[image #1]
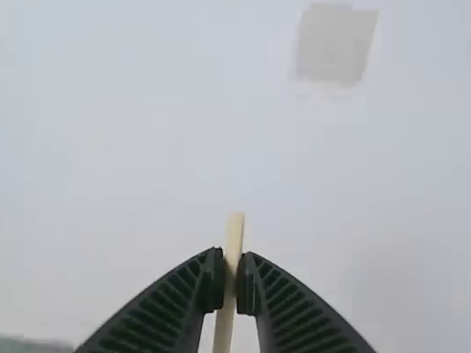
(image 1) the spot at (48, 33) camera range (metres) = 0.36
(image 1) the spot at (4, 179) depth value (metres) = 0.44
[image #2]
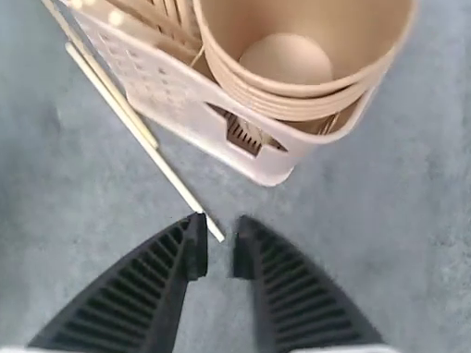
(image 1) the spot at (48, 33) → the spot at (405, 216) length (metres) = 0.35
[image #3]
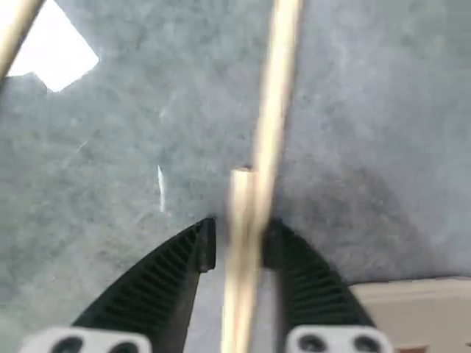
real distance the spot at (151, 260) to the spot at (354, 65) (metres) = 0.08
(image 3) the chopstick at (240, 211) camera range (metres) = 0.11
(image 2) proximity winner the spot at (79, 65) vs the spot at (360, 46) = spot at (360, 46)
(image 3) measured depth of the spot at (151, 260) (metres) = 0.10
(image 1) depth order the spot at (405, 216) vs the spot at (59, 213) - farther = spot at (59, 213)
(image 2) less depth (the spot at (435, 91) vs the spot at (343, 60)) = spot at (343, 60)
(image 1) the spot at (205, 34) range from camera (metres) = 0.33
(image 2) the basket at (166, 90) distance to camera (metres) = 0.22
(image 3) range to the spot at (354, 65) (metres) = 0.10
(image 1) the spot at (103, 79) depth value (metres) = 0.37
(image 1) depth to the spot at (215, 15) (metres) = 0.32
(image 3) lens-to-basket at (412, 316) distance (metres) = 0.12
